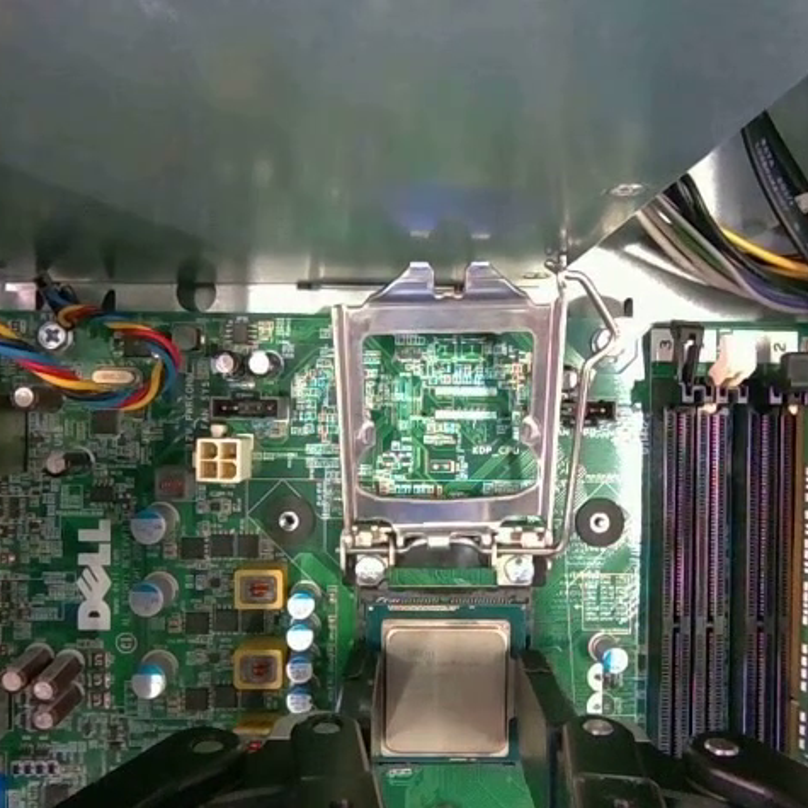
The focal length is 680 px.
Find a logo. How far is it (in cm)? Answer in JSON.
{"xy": [94, 614], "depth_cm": 16.1}
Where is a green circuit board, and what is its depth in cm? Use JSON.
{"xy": [14, 569], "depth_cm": 16.0}
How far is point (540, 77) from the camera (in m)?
0.06
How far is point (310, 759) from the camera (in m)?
0.10
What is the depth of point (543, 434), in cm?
15.1
